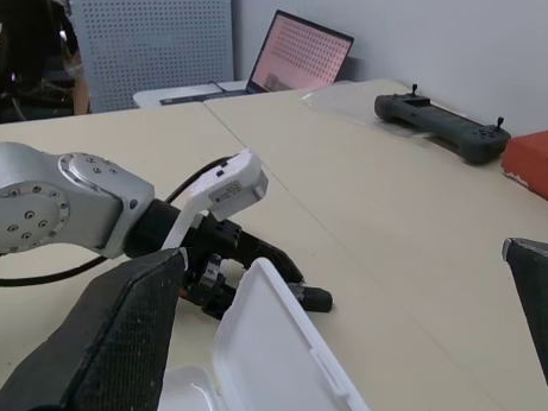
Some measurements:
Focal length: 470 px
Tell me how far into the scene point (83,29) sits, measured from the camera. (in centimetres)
144.9 cm

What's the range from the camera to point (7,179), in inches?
11.1 in

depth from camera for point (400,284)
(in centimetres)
41.1 cm

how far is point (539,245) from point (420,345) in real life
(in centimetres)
28.4 cm

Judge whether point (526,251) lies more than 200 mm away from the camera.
no

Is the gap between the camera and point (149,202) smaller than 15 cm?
no

